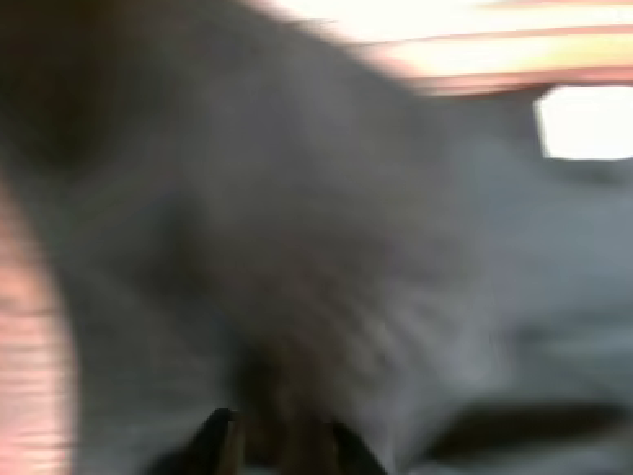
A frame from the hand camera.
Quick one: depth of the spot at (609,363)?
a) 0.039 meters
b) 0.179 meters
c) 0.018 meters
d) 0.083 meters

b

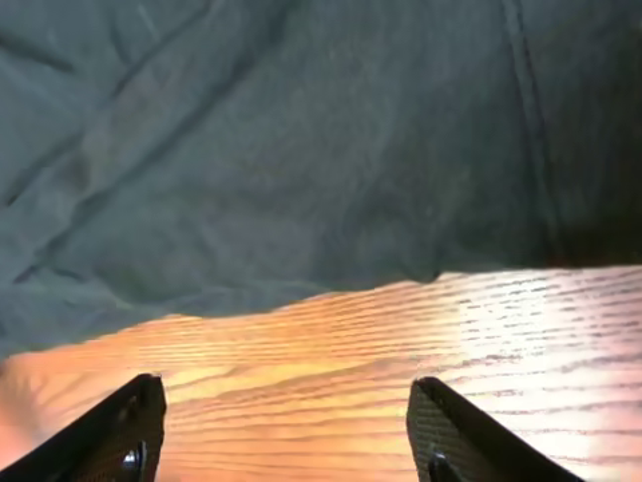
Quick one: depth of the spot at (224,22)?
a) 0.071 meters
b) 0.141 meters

b

